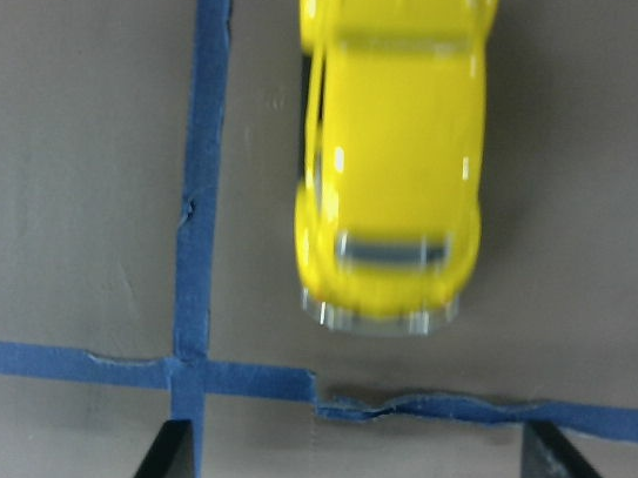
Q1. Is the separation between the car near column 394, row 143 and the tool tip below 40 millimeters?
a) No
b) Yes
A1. a

